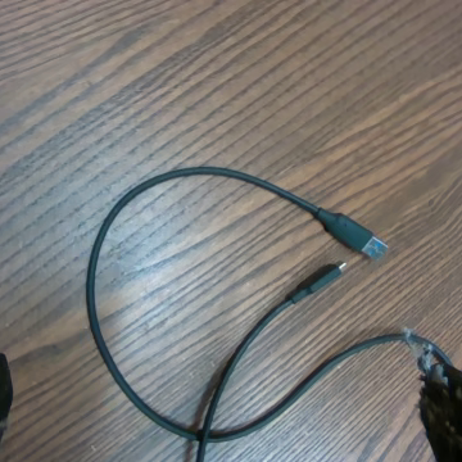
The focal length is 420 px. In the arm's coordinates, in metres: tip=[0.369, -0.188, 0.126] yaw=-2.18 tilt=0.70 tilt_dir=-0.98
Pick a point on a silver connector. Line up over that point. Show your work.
Silver connector: pixel (375, 248)
Where the gripper would land: (149, 338)
Error right in the picture ≈ 0.136 m
Error up in the picture ≈ 0.053 m
Picture right, in the arm's axes = (cos(yaw), sin(yaw)) = (cos(-2.18), sin(-2.18)) = (-0.572, -0.820)
Picture up, in the arm's axes = (-sin(yaw), cos(yaw)) = (0.820, -0.572)
Move = error right * picture right + error up * picture up = 0.136 * (-0.572, -0.820) + 0.053 * (0.820, -0.572) = (-0.034, -0.142) m
Target = tip + move = (0.369, -0.188) + (-0.034, -0.142) = (0.335, -0.330) m
Distance to move = sqrt((-0.034)^2 + (-0.142)^2) = 0.146 m
Already lined up (within 0.02 m)? 0.146 >= 0.02, so no
